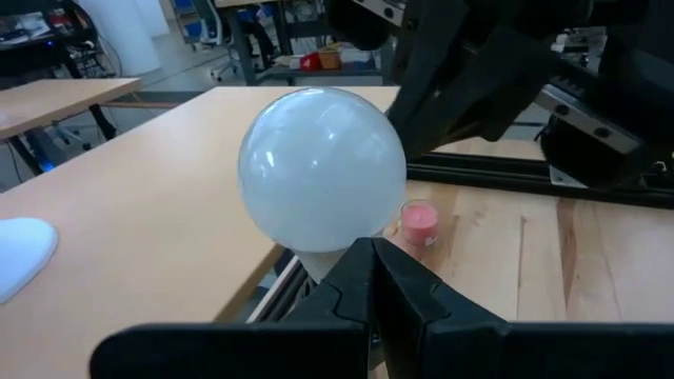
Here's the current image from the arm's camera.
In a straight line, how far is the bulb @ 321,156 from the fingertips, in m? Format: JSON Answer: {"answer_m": 0.034}
